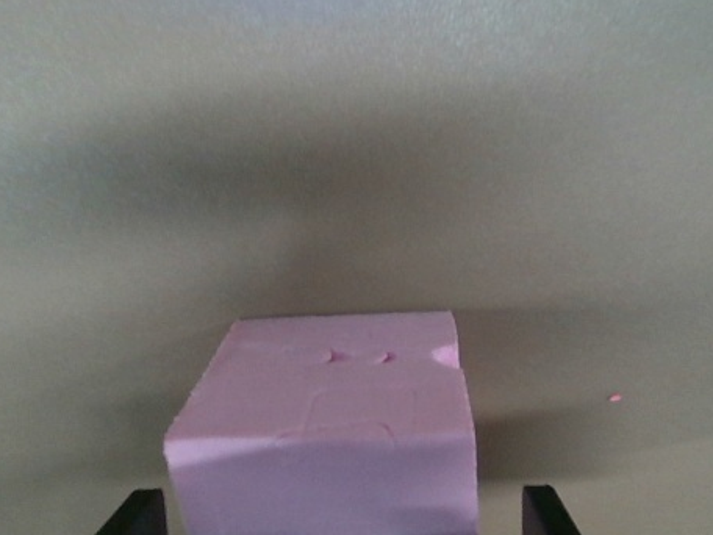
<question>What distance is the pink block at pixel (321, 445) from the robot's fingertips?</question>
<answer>0.058 m</answer>
